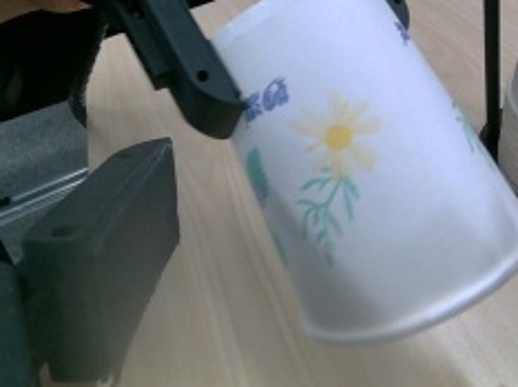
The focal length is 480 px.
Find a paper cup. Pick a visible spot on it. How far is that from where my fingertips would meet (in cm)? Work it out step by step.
Where the fingertips would meet: at (351, 162), depth ≈ 11.2 cm
Paper cup: at (401, 220), depth ≈ 10.8 cm
Ahead = object depth − fingertip depth = 10.8 − 11.2 = -0.4 cm
Right of the fingertips ≈ 1.1 cm
Down from the fingertips ≈ 1.3 cm
Distance = √(ahead² + right² + down²) = √((-0.4)² + 1.1² + 1.3²) = 1.7 cm
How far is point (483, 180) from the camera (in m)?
0.117
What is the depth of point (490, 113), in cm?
24.1
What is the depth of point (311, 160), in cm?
11.2
